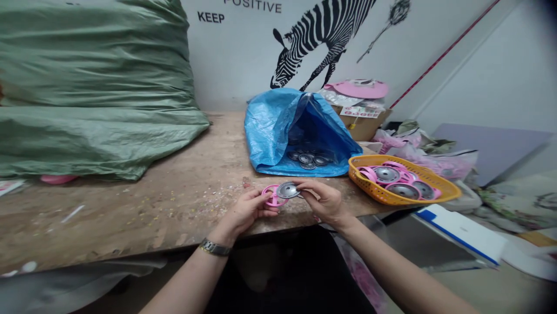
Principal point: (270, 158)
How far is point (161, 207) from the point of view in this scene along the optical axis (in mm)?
343

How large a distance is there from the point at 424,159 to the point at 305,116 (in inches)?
36.46

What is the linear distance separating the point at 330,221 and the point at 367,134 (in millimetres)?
1223

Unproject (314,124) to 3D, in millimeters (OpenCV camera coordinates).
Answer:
(225, -235, 712)

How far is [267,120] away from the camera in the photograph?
0.703m

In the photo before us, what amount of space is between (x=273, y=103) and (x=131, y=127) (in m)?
0.619

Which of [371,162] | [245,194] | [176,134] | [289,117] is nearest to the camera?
[245,194]

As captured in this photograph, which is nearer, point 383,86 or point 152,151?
point 152,151

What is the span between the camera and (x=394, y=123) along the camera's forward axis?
6.222ft

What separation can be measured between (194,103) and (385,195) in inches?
40.26

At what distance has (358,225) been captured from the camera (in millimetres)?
255

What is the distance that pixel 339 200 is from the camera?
251mm

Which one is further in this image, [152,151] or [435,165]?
[435,165]

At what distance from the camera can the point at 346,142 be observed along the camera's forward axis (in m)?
0.517

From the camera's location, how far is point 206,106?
46.72 inches

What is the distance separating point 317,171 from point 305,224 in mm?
249

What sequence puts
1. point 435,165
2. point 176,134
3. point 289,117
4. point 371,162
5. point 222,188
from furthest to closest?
point 435,165
point 176,134
point 371,162
point 289,117
point 222,188

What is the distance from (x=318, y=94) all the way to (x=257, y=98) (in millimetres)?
398

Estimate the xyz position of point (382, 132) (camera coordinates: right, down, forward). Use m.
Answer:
(0.942, -0.289, 1.164)

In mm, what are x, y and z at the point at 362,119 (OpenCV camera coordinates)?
(706, -395, 1059)

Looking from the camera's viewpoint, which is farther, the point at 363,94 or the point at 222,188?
the point at 363,94

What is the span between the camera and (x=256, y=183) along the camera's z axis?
439mm

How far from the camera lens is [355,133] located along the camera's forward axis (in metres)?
1.134
